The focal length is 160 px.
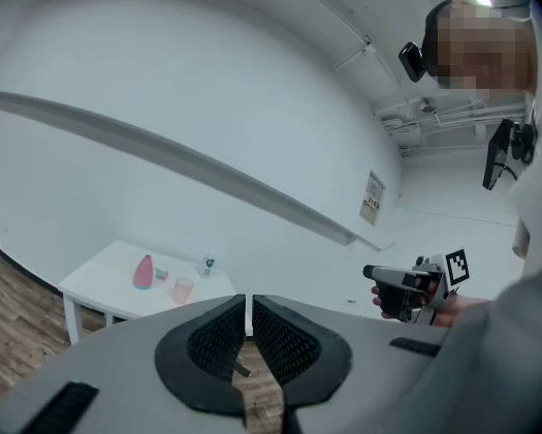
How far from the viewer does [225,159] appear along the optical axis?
94.2 cm

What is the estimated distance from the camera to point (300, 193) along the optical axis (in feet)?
4.05

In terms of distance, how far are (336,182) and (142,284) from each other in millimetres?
1588

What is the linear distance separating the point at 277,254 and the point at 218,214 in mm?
636

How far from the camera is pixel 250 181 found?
3.935 ft

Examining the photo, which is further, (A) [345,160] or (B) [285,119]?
(A) [345,160]

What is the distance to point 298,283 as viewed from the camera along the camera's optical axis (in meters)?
1.55

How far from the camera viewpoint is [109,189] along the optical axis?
732 mm

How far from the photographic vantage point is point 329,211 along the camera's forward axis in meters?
1.41

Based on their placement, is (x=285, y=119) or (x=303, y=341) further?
(x=285, y=119)

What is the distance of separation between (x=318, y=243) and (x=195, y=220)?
1.21 meters

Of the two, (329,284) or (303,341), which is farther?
(329,284)

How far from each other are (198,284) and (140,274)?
34.7 centimetres

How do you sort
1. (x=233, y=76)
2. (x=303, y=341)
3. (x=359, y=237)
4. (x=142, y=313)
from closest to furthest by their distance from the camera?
(x=303, y=341) → (x=142, y=313) → (x=233, y=76) → (x=359, y=237)

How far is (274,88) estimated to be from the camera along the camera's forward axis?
103.3 centimetres

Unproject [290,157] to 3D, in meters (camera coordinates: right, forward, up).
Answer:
(0.155, 1.162, 0.455)

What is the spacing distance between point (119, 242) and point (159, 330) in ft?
3.82

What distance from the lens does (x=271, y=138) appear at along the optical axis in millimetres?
1072

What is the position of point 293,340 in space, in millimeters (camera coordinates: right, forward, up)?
(13, 68, -63)

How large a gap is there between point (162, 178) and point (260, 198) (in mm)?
751

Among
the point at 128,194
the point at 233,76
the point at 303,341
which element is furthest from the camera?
the point at 233,76

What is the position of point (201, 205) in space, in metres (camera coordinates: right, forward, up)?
(-0.494, 1.048, 0.088)

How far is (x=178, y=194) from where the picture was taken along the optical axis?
3.161 ft
